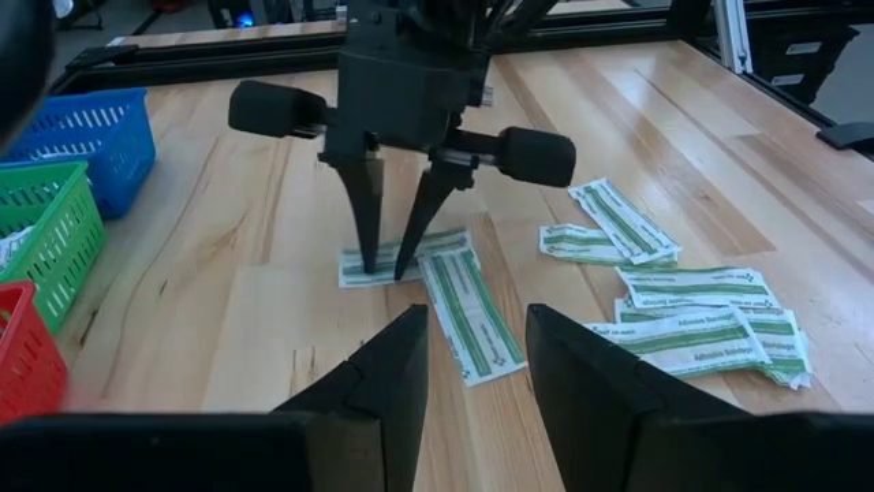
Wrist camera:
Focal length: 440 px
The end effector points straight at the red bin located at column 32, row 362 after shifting 19.8 cm to the left and 6.2 cm down.
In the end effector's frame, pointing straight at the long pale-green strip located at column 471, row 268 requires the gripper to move down.
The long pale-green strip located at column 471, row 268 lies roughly 17.2 cm from the fingertips.
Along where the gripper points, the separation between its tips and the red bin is 7.4 cm.
